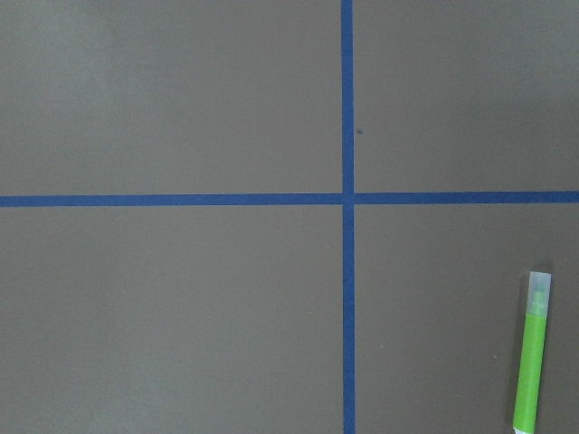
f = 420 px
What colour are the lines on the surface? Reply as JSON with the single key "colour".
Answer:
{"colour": "blue"}
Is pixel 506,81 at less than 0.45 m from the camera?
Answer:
Yes
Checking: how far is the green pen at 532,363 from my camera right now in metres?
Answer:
0.346
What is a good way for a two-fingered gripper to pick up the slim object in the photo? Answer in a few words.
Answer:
Grip gently across its narrow middle
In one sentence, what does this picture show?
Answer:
A slim, bright green pen-like stick with a pale, translucent end lies on a grey surface marked with two crossing blue lines.
